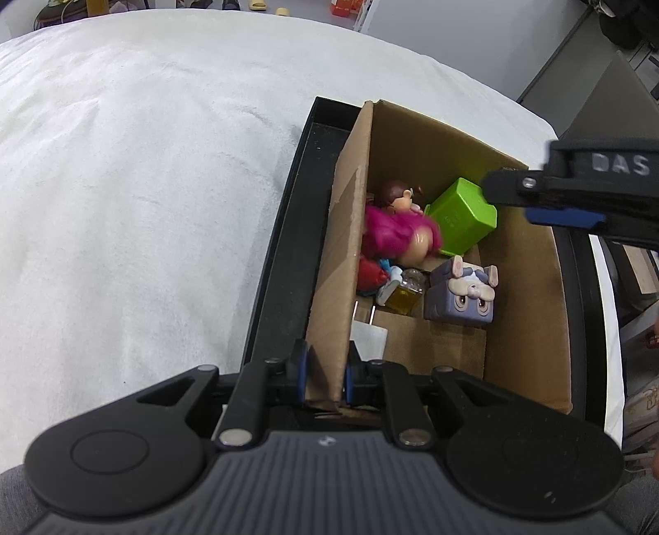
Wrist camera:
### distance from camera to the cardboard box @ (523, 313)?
Around 18.8 cm.

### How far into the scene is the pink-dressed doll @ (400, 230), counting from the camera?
20.3 cm or so.

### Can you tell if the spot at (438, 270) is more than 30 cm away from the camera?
nope

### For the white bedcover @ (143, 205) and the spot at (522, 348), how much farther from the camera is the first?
Roughly 3.1 cm farther from the camera.

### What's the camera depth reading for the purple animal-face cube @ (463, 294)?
Around 19.7 cm.

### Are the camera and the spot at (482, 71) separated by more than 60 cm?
yep

